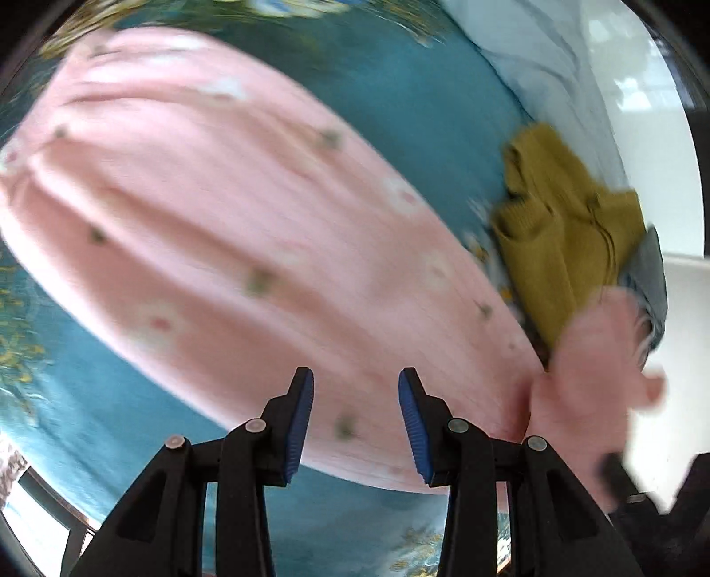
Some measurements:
the teal floral bedspread located at (400, 89) distance to camera:
20.5 centimetres
nearer to lens (the mustard knitted garment located at (564, 240) / the pink garment located at (231, 231)):
the pink garment
the spot at pixel (535, 219) distance to camera:
24.5 centimetres
which farther the spot at pixel (344, 534) or the spot at pixel (285, 298):
the spot at pixel (344, 534)
the spot at pixel (313, 314) range from camera:
16.4 centimetres
the spot at pixel (447, 179) depth from viewpoint:
23.4 centimetres
nearest to cam (the spot at pixel (206, 308)|the spot at pixel (550, 130)):
the spot at pixel (206, 308)
